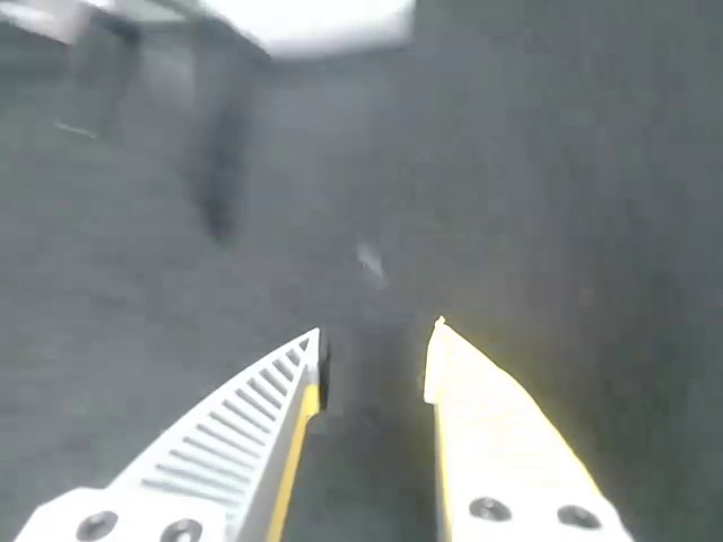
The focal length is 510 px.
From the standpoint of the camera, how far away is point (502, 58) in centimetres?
19.8

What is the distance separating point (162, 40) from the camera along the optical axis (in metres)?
0.19

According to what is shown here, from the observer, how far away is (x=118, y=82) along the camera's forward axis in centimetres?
18.6

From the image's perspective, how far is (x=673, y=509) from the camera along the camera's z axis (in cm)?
16.7

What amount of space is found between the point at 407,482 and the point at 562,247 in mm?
97

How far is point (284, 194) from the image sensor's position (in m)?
0.18

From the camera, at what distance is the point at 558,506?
74 millimetres

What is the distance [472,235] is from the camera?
0.599ft

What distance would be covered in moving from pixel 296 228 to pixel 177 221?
4.1 centimetres

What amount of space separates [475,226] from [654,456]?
3.79 inches

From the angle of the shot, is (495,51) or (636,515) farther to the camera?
(495,51)

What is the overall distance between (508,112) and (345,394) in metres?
0.12

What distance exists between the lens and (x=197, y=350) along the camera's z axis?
6.61 inches

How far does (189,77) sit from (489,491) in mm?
170

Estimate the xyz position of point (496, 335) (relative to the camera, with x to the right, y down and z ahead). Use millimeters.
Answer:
(50, 24, 176)

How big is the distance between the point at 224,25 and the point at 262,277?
0.10 metres

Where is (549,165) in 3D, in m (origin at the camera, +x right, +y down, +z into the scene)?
(0.074, -0.037, 0.190)

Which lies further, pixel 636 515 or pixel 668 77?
pixel 668 77

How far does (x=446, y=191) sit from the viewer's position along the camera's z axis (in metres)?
0.18

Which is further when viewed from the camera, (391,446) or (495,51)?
(495,51)

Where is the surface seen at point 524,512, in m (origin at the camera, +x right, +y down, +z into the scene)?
(0.025, 0.035, 0.073)
